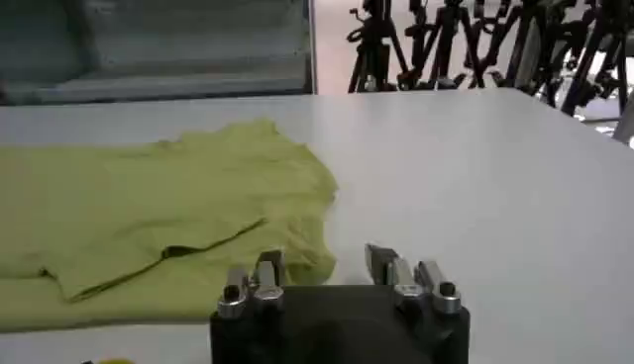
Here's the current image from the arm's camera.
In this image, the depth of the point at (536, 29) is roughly 114.2 cm.
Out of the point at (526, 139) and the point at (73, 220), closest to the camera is the point at (73, 220).
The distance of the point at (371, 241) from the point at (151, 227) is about 19.2 cm.
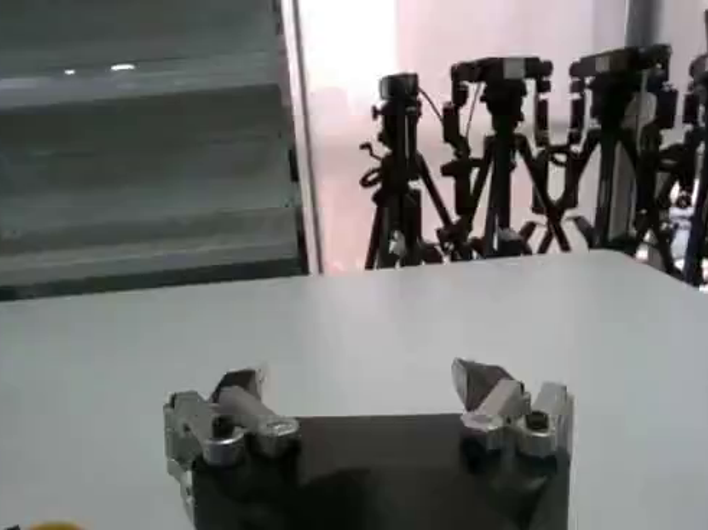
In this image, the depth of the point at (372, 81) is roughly 140.1 cm.
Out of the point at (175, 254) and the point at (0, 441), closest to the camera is the point at (0, 441).
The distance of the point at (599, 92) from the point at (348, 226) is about 73.3 cm.
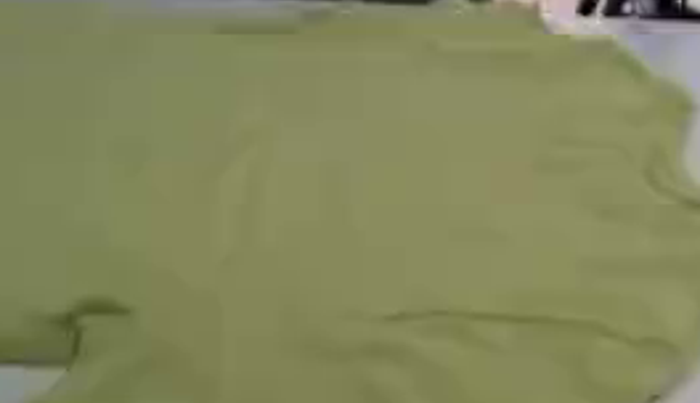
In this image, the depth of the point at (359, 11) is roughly 66.1 cm.
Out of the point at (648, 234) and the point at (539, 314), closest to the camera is the point at (539, 314).
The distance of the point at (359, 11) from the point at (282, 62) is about 12.2 cm.
